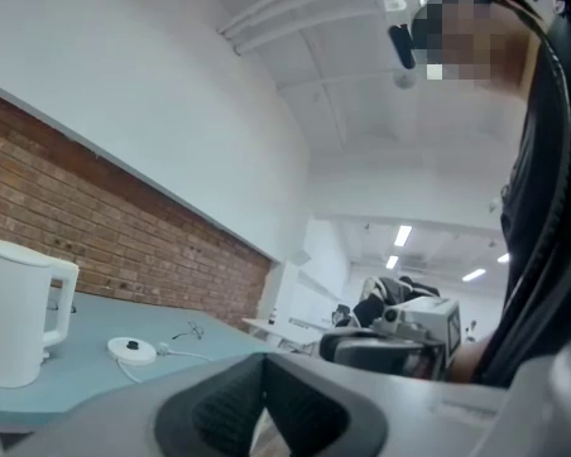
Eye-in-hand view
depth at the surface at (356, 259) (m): 5.74
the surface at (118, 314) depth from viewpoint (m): 0.57
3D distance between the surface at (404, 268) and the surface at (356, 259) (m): 1.47
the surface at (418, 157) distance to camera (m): 2.03
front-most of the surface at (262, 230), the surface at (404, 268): surface at (262, 230)
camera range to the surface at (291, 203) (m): 2.26
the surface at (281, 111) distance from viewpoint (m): 1.98
